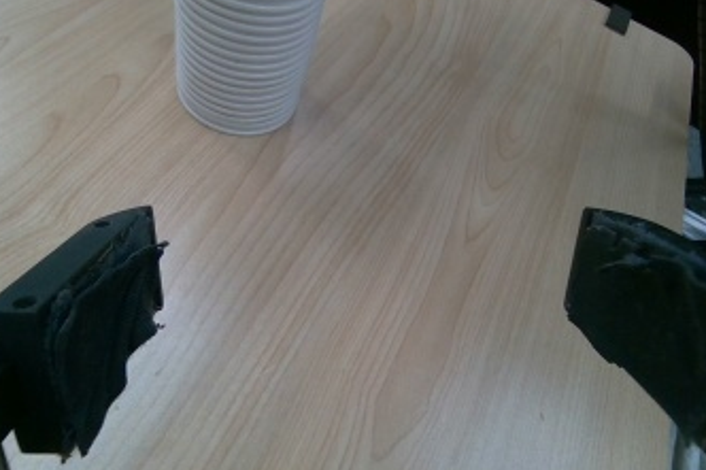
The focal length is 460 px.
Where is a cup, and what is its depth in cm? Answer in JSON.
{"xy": [249, 7], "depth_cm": 19.9}
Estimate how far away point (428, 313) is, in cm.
23.1
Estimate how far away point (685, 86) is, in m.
0.41
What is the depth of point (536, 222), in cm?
28.0
